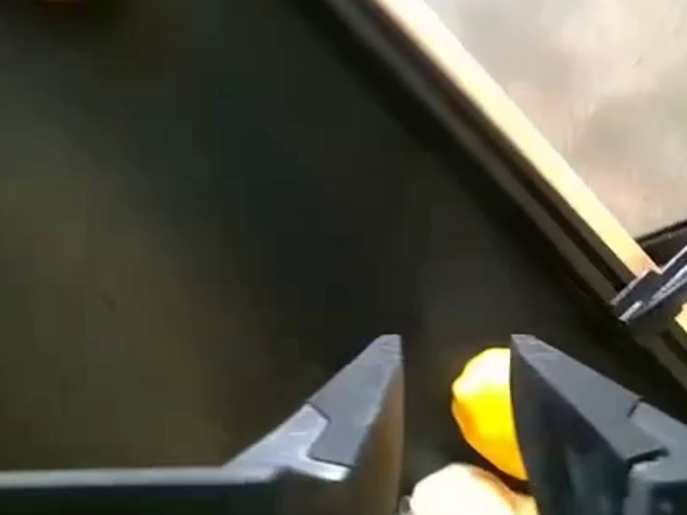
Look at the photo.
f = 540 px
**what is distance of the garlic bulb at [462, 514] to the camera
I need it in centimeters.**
about 19.6cm

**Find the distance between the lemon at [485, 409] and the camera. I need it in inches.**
about 8.1in

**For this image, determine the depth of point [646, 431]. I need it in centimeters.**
about 6.1cm

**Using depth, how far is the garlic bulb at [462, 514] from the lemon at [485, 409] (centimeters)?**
about 4.0cm

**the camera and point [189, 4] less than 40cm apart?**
yep

